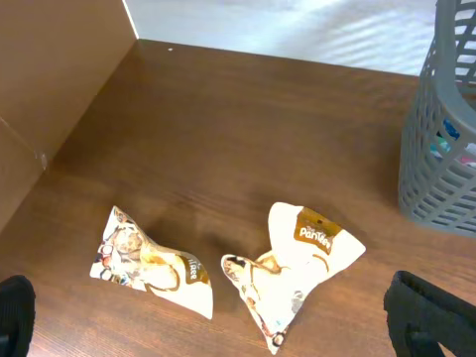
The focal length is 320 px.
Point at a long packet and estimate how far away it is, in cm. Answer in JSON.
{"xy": [317, 248], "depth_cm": 47.1}
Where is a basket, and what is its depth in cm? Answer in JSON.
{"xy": [469, 178], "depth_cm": 34.1}
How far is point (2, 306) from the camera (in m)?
0.084
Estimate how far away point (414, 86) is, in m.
0.657
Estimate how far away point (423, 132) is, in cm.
39.4
